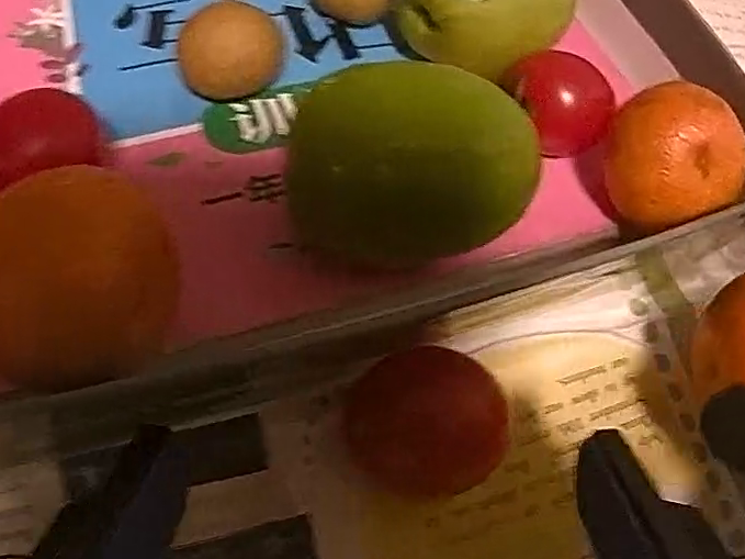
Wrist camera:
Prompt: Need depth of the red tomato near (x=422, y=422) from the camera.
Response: Close to 118 mm.

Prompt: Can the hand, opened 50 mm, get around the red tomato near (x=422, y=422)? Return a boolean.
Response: true

